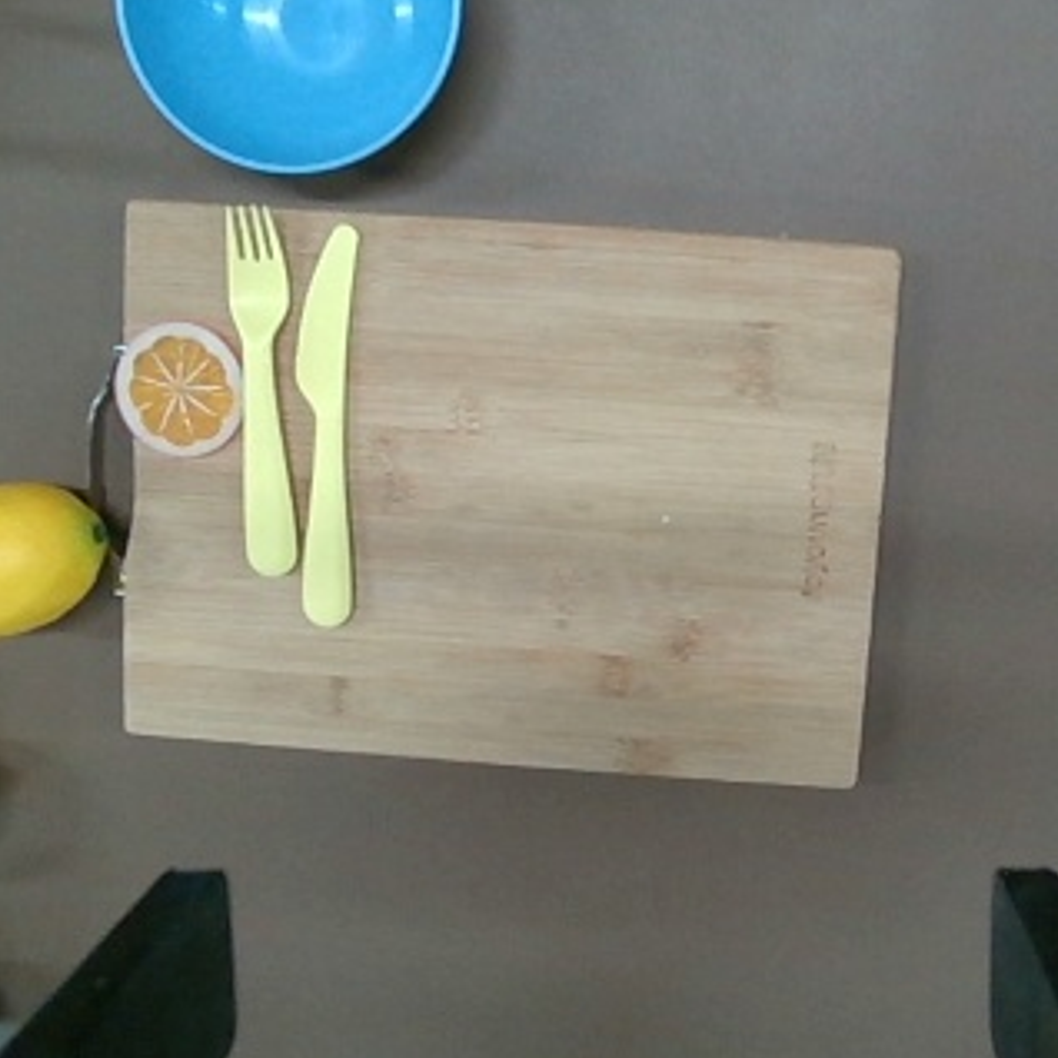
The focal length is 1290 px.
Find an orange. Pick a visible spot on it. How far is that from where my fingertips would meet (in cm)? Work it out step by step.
Where the fingertips would meet: at (614, 897), depth ≈ 16.4 cm
Orange: at (177, 377), depth ≈ 54.9 cm
Forward = object depth - fingertip depth = 54.9 - 16.4 = 38.5 cm
Right of the fingertips ≈ -21.1 cm
Down from the fingertips ≈ -7.6 cm
Straight-line distance = sqrt(forward^2 + right^2 + down^2) = sqrt(38.5^2 + (-21.1)^2 + (-7.6)^2) = 44.6 cm
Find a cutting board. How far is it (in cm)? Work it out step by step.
Pixel: (613, 430)
Edges: (138, 464), (878, 520)
Size in pixels = sqrt((878 - 138)^2 + (520 - 464)^2) = 742 px
Actual size ≈ 32.1 cm
Distance from the camera = focal length * actual size / size in pixels = 1290 * 32.1 / 742 = 55.8 cm
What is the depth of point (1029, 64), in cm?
54.0
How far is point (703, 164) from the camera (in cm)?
54.9
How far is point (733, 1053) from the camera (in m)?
0.596
